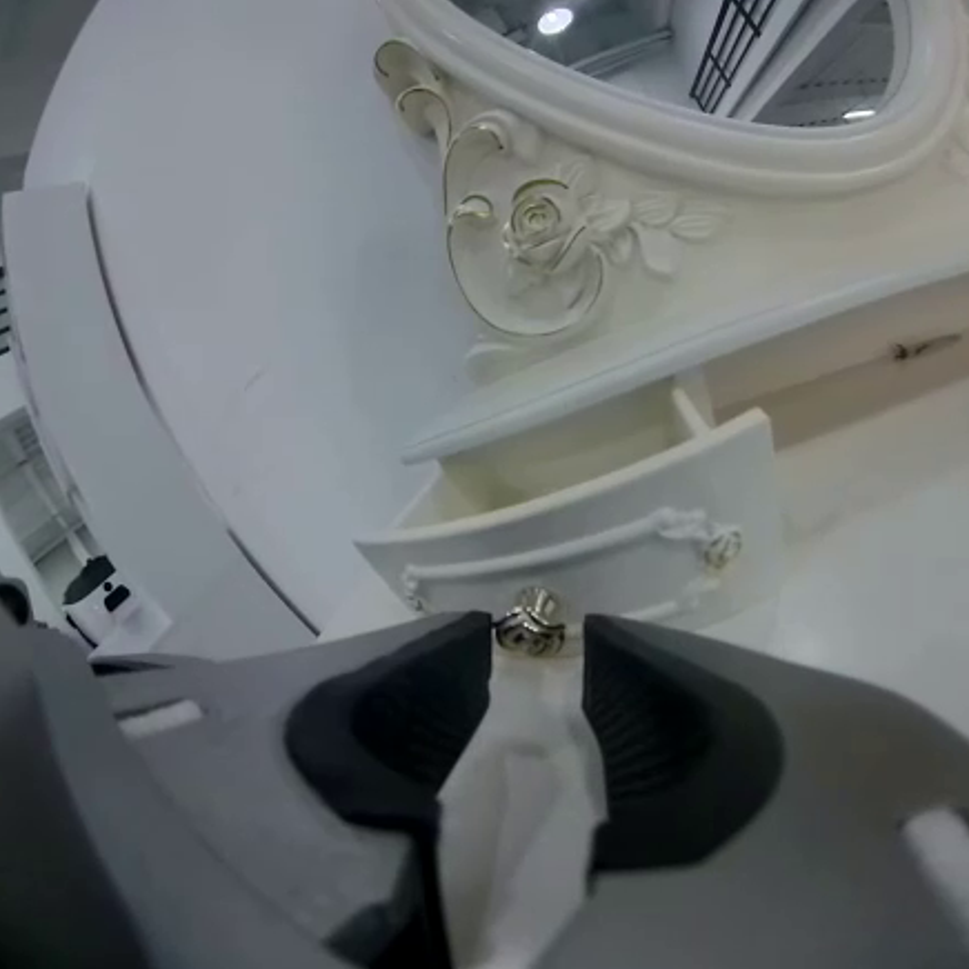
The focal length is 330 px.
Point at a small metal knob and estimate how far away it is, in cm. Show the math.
Location: (534, 607)
Opposite edges: (530, 587), (530, 654)
Size in pixels = 654 - 587 = 67 px
Physical size: about 2.0 cm
Depth = focal length * physical size / size in pixels = 330 * 2.0 / 67 = 9.9 cm
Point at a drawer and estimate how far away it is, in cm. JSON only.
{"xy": [667, 536], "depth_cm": 8.2}
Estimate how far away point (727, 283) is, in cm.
21.8
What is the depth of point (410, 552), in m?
0.112
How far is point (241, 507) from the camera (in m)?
0.589
